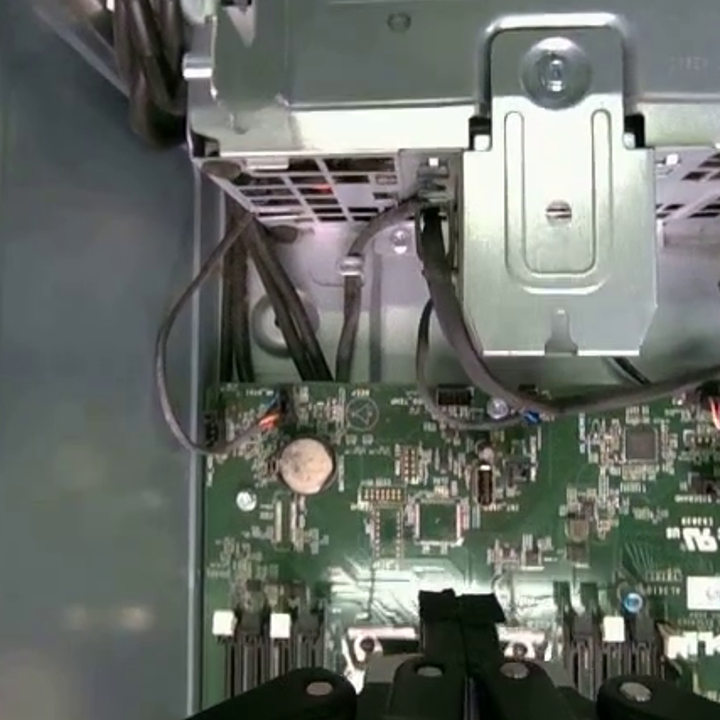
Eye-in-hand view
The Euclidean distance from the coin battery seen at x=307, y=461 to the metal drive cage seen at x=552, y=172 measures 136mm.
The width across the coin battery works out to 21mm.
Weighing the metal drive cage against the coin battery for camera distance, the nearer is the metal drive cage.
